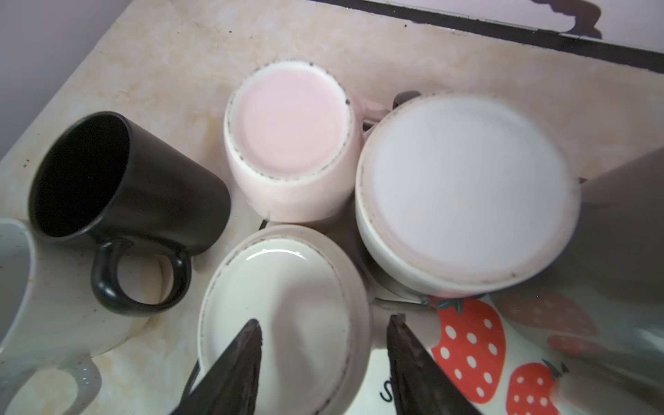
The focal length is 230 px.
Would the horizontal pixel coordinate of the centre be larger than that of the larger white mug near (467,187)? no
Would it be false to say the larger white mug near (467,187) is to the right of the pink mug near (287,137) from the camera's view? no
